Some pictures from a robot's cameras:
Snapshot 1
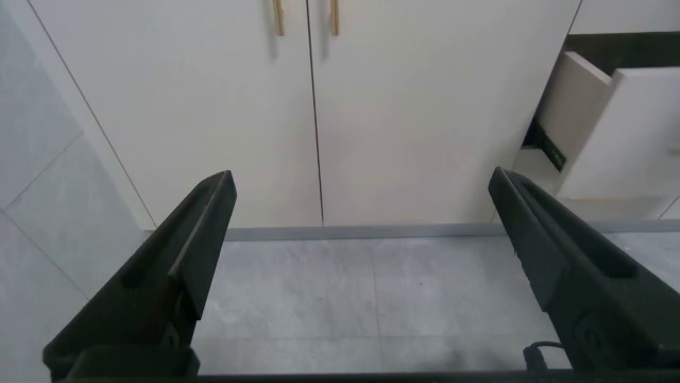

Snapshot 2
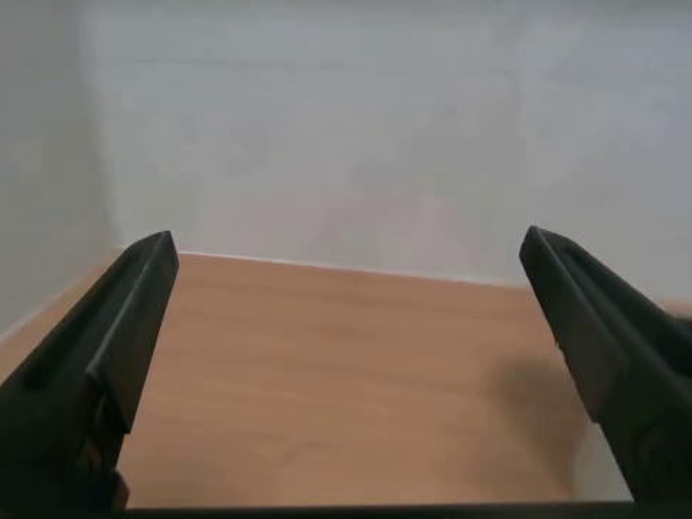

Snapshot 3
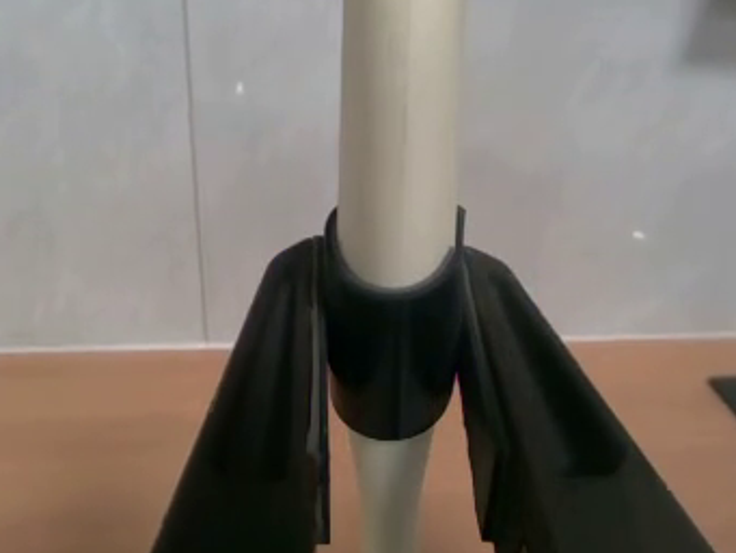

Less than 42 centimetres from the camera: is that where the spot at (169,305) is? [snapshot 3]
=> no
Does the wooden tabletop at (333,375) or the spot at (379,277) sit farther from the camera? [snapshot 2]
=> From the camera's viewpoint, the farther of the wooden tabletop at (333,375) and the spot at (379,277) is the spot at (379,277).
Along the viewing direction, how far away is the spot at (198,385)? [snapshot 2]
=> The estimated depth of the spot at (198,385) from the camera is 61.8 centimetres.
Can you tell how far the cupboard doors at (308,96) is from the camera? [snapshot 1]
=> From the lens, the cupboard doors at (308,96) are about 60.2 centimetres away.
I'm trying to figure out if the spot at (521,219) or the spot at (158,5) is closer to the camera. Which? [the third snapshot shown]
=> From the camera's viewpoint, the closer of the spot at (521,219) and the spot at (158,5) is the spot at (158,5).
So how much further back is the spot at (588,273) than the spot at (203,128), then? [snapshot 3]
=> The spot at (588,273) is more remote from the camera than the spot at (203,128) by 13.2 centimetres.
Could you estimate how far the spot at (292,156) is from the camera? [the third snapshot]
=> The z-distance from the camera to the spot at (292,156) is 61.5 centimetres.
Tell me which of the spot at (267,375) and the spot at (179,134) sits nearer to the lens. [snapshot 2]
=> Between the spot at (179,134) and the spot at (267,375), the nearer to the camera turns out to be the spot at (267,375).
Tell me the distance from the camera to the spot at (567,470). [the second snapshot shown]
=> From the lens, the spot at (567,470) is about 53.5 centimetres away.
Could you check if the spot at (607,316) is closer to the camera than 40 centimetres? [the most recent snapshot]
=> no
